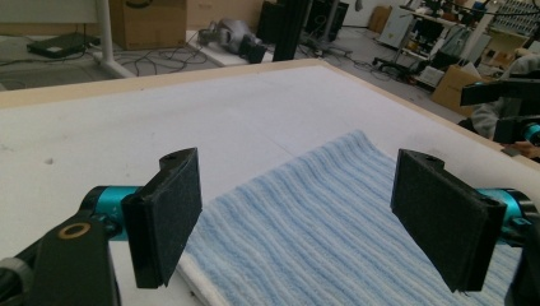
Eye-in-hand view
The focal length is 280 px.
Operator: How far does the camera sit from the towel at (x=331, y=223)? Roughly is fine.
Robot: 23 cm
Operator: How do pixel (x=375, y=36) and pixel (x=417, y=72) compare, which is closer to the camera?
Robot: pixel (x=417, y=72)
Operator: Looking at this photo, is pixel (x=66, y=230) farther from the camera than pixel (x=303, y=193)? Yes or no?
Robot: no
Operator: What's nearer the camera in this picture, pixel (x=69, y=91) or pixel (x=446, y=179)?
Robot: pixel (x=446, y=179)
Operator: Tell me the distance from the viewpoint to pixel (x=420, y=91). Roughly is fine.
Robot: 303 cm
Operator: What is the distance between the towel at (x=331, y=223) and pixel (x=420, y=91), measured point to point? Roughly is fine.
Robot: 331 cm
